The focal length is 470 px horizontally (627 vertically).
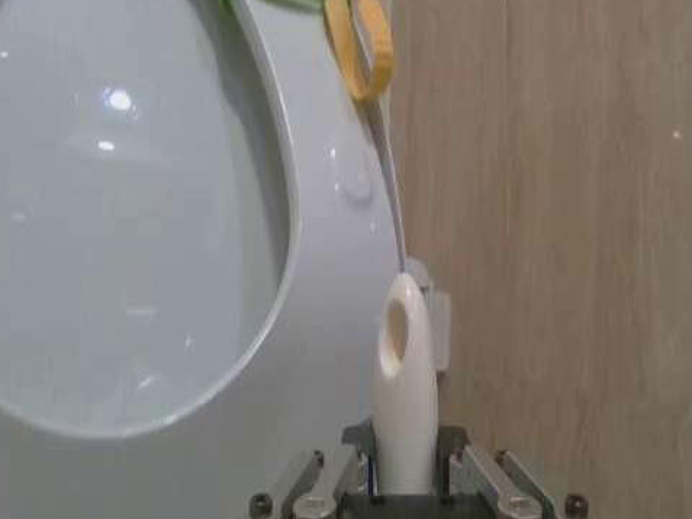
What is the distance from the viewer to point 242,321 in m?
0.347

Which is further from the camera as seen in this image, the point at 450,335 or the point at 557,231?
the point at 450,335

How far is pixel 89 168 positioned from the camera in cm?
32.1

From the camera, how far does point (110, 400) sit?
0.291 meters

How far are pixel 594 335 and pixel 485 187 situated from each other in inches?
9.16

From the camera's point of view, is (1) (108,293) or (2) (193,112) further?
(2) (193,112)

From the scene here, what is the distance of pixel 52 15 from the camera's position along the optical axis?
0.332 m

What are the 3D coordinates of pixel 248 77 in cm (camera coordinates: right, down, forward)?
(-7.6, -10.7, 38.4)

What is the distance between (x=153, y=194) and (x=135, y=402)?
0.108m

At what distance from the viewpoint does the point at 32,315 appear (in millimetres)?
281

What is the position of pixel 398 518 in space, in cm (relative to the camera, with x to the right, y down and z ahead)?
(1.4, 5.4, 12.6)

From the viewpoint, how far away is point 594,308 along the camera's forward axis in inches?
20.99

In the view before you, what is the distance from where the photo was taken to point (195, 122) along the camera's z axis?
1.212ft

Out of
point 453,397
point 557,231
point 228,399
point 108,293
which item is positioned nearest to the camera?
point 228,399

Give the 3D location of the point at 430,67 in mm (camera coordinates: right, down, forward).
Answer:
(145, -246, 811)

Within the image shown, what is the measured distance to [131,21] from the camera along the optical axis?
0.361 m

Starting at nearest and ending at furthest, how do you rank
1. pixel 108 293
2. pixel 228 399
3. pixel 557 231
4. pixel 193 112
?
1. pixel 228 399
2. pixel 108 293
3. pixel 193 112
4. pixel 557 231

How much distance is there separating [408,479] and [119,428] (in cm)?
15.8

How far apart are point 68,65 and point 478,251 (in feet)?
1.727

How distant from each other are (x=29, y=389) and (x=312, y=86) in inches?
9.03

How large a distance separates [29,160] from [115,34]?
0.094 meters

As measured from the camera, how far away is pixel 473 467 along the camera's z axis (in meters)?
0.149
